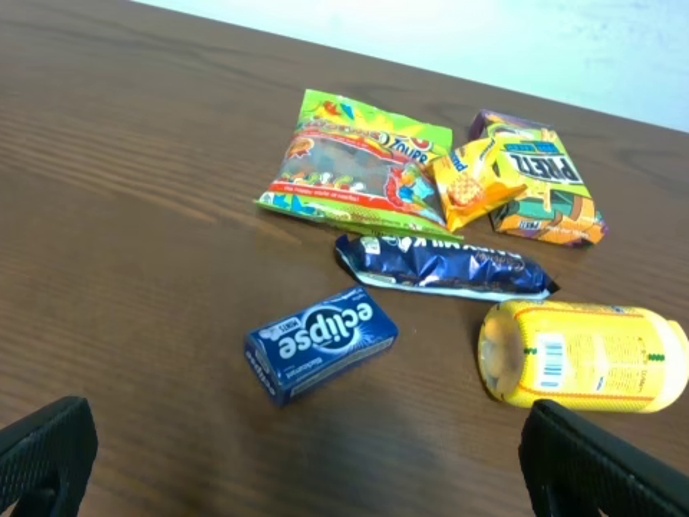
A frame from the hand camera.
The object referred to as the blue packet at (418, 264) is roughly 14 cm long.
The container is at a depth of 23 cm.
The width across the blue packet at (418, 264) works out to 3 cm.
